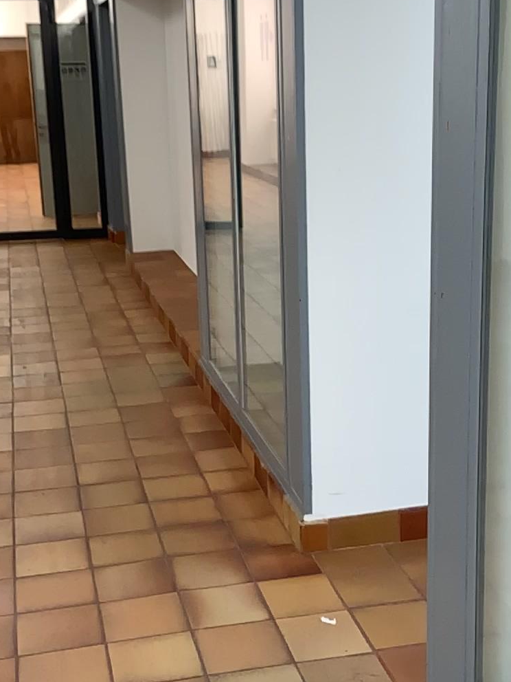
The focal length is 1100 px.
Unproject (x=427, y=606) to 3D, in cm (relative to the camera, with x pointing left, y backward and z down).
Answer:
(-38, -240, 58)

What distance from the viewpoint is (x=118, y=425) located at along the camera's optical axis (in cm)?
486

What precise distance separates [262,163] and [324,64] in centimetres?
89

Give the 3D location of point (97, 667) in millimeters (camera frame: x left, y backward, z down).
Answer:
(427, -2965, 885)

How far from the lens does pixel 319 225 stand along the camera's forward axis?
11.4 ft

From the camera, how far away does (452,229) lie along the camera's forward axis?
221 centimetres

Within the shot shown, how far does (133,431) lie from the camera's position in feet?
15.8

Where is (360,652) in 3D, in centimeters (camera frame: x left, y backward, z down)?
(-29, -301, 86)

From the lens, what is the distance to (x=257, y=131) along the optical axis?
14.1 ft

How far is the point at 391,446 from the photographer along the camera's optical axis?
3660mm

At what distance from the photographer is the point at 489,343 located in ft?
7.64

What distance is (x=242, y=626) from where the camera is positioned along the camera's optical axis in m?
3.16

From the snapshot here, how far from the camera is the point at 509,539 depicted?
2449mm
